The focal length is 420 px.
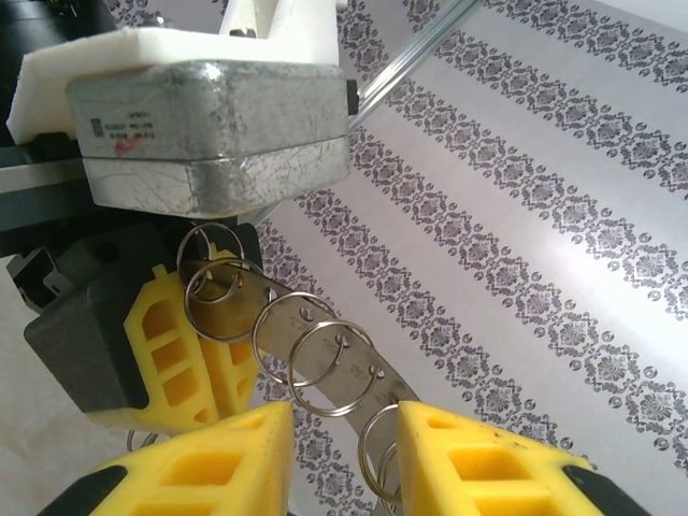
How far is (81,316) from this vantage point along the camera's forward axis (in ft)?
0.354

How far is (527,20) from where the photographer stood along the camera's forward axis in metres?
0.781

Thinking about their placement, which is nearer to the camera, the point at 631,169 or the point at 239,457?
the point at 239,457

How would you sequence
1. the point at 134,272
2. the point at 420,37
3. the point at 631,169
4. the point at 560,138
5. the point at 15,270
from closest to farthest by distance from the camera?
the point at 134,272, the point at 15,270, the point at 631,169, the point at 560,138, the point at 420,37

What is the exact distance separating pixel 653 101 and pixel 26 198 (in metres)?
0.799

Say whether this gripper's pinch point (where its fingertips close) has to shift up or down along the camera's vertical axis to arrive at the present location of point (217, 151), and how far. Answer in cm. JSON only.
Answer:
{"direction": "up", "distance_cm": 5.2}

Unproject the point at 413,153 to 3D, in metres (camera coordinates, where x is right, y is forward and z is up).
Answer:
(0.129, 0.788, 0.204)

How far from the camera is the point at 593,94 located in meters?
0.679

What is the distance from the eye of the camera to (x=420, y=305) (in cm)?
67.9

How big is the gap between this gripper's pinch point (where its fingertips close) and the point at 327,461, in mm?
620

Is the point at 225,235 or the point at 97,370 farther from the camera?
the point at 225,235

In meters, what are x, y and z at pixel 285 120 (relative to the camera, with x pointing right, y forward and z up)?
(-0.010, 0.073, 0.024)

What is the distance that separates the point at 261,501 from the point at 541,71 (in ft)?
2.771

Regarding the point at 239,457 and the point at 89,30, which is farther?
the point at 89,30

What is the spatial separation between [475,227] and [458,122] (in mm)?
216

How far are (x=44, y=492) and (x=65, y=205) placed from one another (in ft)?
1.323

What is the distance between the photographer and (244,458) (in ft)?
0.222

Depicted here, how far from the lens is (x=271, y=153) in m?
0.071

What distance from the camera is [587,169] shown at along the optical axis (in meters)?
0.641

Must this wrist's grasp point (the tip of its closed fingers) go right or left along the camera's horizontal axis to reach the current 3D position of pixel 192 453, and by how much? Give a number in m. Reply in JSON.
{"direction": "left", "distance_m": 0.026}

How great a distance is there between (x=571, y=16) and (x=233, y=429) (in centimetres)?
92.1

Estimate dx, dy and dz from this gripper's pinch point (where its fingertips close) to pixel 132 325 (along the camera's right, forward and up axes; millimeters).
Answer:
(-57, 18, 19)

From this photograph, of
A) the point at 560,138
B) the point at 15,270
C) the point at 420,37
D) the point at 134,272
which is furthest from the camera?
the point at 420,37

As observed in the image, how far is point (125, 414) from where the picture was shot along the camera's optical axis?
119 millimetres

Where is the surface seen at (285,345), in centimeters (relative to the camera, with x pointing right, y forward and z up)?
(-1.6, 11.4, -2.2)

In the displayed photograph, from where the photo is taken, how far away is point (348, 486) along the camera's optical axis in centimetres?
62.3

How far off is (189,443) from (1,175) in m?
0.073
